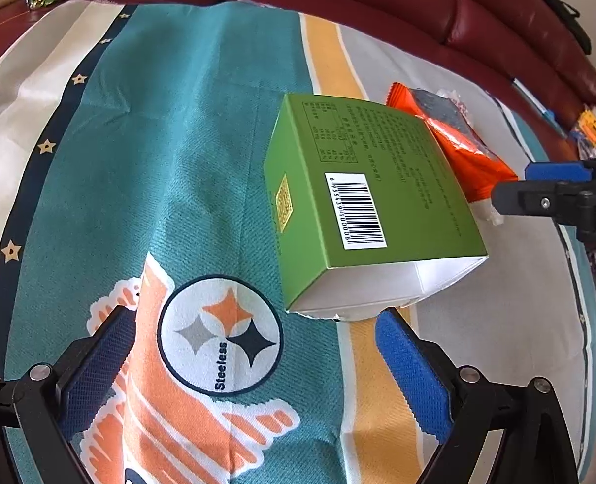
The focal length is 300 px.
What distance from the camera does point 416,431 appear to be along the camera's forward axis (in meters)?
0.143

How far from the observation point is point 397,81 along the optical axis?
12.20 inches

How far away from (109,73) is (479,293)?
381mm

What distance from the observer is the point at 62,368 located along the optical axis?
0.194 feet

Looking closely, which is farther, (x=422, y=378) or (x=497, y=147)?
(x=497, y=147)

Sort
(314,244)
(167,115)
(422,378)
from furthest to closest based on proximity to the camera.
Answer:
(167,115) > (314,244) > (422,378)

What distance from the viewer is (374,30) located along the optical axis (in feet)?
1.811

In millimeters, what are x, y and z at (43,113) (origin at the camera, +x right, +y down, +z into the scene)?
(-214, -110, 173)

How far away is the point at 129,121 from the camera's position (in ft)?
0.719

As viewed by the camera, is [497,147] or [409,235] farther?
[497,147]

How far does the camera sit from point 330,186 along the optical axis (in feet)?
0.382

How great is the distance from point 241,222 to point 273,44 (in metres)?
0.221

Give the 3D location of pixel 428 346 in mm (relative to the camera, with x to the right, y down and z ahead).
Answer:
(43, 33, 86)

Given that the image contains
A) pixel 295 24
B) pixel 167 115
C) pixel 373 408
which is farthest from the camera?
pixel 295 24

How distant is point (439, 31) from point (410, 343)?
3.435ft

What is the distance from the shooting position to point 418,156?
0.144m

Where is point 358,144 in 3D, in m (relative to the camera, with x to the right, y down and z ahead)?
(0.028, -0.044, 0.132)

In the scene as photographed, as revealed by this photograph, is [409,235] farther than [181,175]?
No

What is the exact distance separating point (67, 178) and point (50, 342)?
0.118 meters

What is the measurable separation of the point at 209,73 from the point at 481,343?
299 millimetres

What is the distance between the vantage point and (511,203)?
5.42 inches

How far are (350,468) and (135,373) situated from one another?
116 mm

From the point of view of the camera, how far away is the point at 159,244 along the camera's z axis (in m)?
0.145
